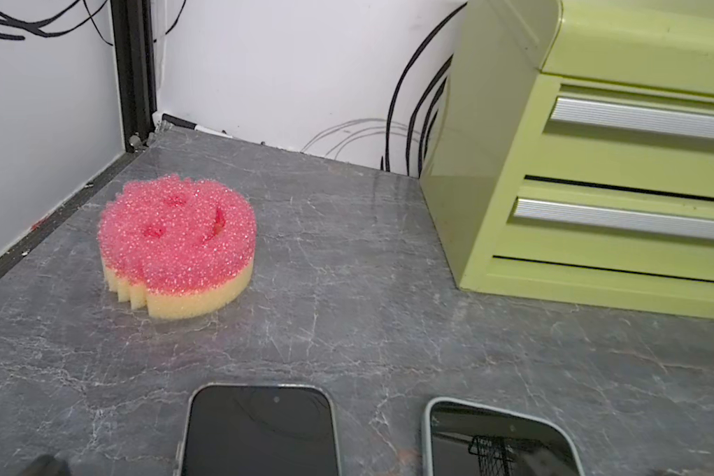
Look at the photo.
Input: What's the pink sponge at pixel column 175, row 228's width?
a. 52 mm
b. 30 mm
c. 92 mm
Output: c
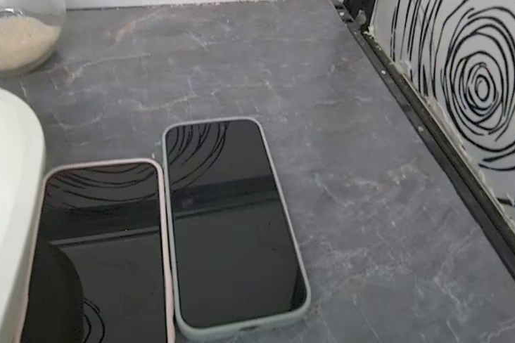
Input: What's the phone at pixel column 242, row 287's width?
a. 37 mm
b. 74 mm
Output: b
